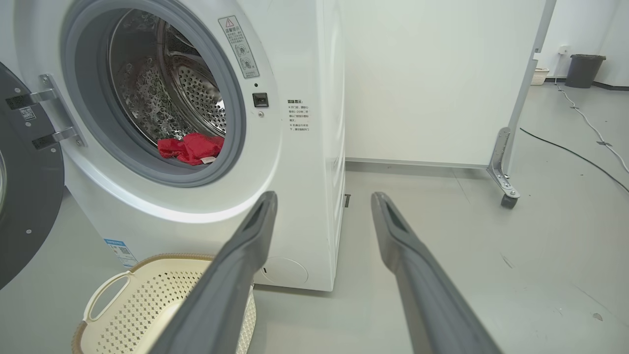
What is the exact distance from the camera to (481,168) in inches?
34.31

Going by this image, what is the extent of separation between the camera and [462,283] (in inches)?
21.69

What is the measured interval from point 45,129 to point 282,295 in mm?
538

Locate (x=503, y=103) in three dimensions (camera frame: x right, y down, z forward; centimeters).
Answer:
(60.8, -29.1, 74.8)

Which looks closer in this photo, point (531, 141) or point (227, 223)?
point (227, 223)

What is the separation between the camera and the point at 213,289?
0.063 metres

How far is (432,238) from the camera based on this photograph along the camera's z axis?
0.680 meters

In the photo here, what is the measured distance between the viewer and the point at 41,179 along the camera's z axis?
378mm

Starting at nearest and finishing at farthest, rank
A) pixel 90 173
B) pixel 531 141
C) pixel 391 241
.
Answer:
pixel 391 241 < pixel 90 173 < pixel 531 141

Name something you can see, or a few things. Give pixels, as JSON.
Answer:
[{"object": "cable", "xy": [574, 155]}, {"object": "dark bin", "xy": [584, 71]}]

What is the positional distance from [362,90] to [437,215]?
48.0 centimetres

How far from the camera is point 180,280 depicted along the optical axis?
0.522 m

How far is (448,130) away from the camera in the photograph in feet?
2.705

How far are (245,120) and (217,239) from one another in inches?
9.80

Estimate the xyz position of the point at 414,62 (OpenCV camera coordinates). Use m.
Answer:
(0.315, -0.411, 0.738)

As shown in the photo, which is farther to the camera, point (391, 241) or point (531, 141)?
point (531, 141)

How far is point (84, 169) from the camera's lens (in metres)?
0.453

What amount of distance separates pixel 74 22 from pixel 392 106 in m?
0.790
